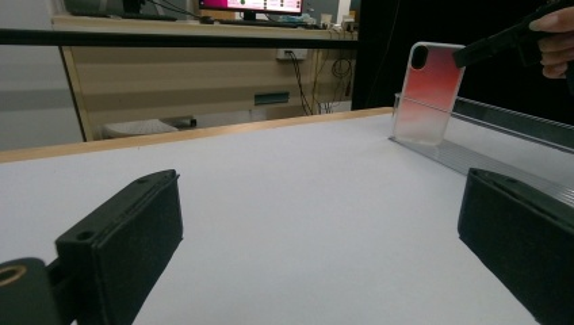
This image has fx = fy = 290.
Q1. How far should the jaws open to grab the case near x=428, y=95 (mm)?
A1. 72 millimeters.

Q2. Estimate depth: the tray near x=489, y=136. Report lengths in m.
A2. 0.405 meters.

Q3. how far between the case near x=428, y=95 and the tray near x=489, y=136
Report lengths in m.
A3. 0.099 meters.

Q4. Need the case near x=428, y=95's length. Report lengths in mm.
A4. 140 millimeters.

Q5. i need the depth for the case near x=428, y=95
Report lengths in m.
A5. 0.424 meters.

